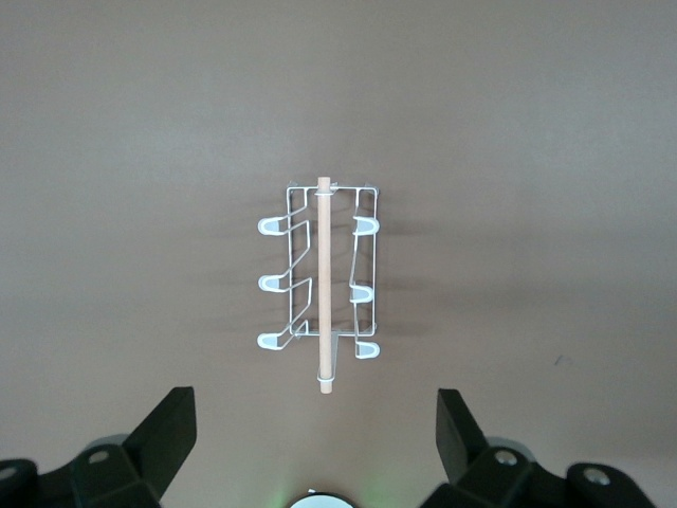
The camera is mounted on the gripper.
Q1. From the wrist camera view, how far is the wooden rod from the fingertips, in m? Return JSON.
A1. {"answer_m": 0.306}

